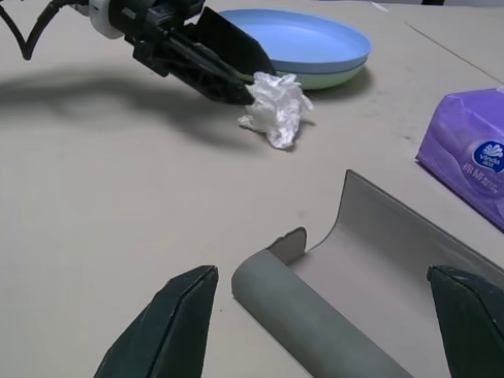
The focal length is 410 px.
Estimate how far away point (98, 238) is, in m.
0.231
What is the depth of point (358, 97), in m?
0.423
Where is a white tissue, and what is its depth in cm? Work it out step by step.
Location: (280, 100)
Endpoints: (261, 132), (292, 74)
Apparent span = √((292 − 261)² + (132 − 74)²) = 66 px
Real span ≈ 5.4 cm
Distance from the camera = focal length × real span / apparent span = 410 × 5.4 / 66 = 33.5 cm
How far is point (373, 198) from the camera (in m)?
0.226
